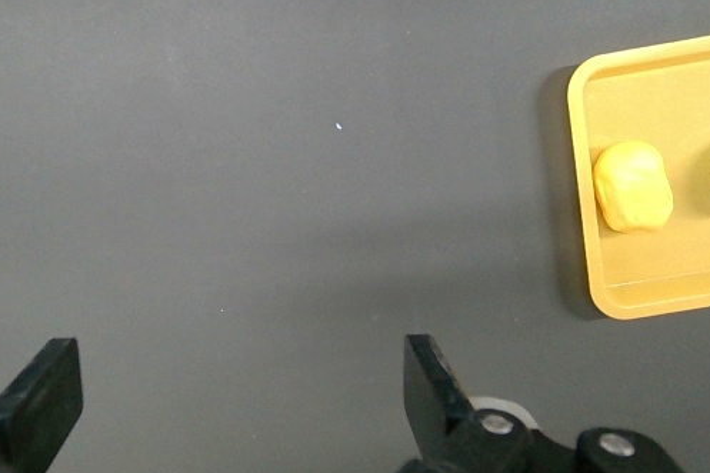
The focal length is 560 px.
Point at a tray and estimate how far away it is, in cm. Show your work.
Position in the image: (617, 293)
Edge pixels: (648, 47), (648, 316)
Span in the image = 316 - 47 = 269 px
Actual span ≈ 26.3 cm
Distance = focal length · actual span / span in the image = 560 · 26.3 / 269 = 54.8 cm
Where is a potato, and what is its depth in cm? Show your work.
Position in the image: (632, 186)
Edge pixels: (620, 143), (642, 229)
Span in the image = √((642 - 620)² + (229 - 143)²) = 89 px
Actual span ≈ 8.3 cm
Distance = focal length · actual span / span in the image = 560 · 8.3 / 89 = 52.2 cm
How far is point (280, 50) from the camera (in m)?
0.550
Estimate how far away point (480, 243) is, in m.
0.566
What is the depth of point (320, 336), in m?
0.577
